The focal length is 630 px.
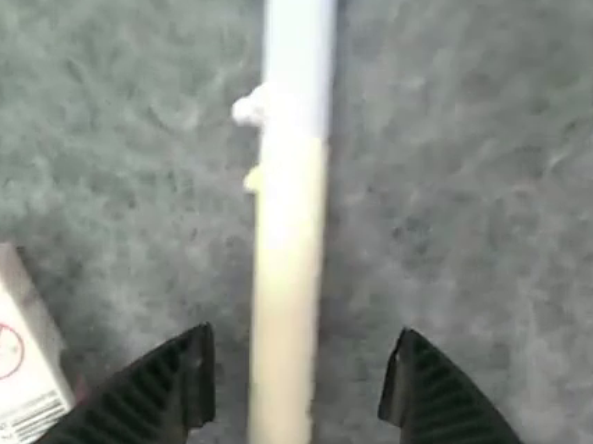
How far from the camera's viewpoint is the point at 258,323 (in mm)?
118

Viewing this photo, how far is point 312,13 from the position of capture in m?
0.11

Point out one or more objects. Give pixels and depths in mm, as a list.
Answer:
- white pen (290, 235): 114 mm

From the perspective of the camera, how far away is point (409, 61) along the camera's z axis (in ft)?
0.41

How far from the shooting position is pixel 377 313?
12.7cm

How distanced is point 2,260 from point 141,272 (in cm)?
2.5

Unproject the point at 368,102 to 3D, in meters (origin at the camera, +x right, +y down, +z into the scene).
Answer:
(0.014, -0.023, 0.125)

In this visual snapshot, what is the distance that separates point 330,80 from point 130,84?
38 millimetres

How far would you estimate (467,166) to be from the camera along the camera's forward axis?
128 millimetres

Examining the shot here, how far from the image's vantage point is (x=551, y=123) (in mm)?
130

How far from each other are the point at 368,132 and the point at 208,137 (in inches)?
1.23

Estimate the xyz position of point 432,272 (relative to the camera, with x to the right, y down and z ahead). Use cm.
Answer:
(2.7, 1.0, 12.8)

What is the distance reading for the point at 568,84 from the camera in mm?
130

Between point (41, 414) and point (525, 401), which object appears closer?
point (41, 414)

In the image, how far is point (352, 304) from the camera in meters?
0.13

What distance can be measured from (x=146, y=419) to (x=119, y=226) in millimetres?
38

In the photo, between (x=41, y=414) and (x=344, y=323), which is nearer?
(x=41, y=414)
